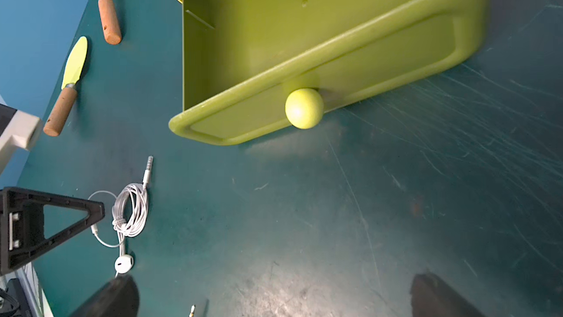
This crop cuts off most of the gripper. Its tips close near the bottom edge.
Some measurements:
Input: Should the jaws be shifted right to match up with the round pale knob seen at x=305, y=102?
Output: yes
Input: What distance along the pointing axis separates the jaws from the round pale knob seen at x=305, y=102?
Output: 9.9 centimetres
